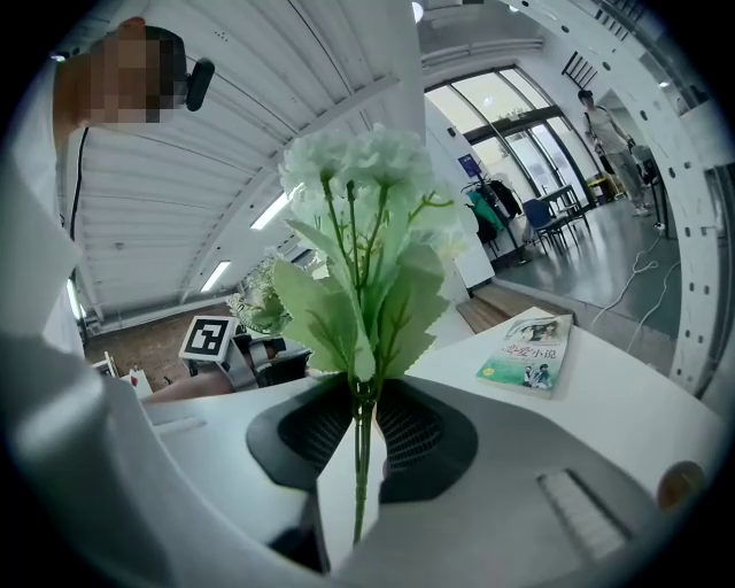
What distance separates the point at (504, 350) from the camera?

approximately 0.30 m

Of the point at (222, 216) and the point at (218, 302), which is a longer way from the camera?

the point at (218, 302)

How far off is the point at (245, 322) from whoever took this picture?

approximately 0.26 m

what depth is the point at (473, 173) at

approximately 2.64 m

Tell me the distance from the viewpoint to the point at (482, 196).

approximately 2.42 m

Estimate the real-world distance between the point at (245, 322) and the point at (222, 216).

approximately 2.85 m

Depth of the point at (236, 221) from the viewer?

approximately 2.06 m

